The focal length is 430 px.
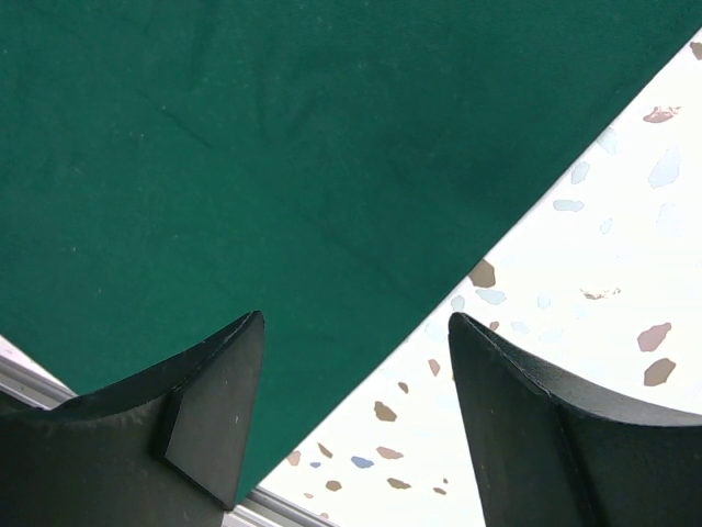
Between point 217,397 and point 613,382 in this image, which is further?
point 613,382

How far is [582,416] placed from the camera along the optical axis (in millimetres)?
62

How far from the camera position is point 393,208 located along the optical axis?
240 mm

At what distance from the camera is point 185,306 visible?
317 millimetres

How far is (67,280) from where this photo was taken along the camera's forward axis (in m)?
0.343

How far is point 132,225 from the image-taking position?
300 millimetres

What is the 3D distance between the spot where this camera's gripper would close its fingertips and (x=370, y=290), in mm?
117

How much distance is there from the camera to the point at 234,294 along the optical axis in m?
0.298

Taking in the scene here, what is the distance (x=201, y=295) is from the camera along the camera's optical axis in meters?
0.308

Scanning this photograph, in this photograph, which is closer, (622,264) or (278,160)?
(622,264)

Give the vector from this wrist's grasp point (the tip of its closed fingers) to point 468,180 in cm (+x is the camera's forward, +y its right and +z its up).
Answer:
(7.3, 5.8, 6.4)

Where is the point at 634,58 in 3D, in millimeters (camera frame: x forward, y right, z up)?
(182, 118, 91)

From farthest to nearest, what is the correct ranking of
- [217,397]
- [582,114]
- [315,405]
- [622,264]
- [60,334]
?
[60,334]
[315,405]
[622,264]
[582,114]
[217,397]

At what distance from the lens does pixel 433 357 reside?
275 millimetres

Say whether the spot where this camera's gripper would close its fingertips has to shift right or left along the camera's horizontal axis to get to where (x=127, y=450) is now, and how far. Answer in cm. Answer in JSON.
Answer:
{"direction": "left", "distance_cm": 3.3}

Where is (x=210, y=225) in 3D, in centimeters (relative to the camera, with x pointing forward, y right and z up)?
(28.1, -9.8, 2.9)

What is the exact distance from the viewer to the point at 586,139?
20.0cm

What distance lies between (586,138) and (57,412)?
0.220 meters

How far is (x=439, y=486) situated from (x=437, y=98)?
0.883ft

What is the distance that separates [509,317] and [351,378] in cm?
11.5

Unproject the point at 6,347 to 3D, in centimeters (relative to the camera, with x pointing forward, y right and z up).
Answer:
(41.2, -34.2, -7.4)

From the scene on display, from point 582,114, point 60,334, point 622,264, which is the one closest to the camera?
point 582,114

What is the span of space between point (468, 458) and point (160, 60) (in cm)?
32.0

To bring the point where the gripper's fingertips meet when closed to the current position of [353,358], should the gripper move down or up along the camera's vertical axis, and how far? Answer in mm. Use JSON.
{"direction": "down", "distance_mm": 41}

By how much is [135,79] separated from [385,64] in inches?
6.00

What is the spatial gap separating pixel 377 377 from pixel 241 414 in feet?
0.598

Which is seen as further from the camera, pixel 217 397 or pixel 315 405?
pixel 315 405
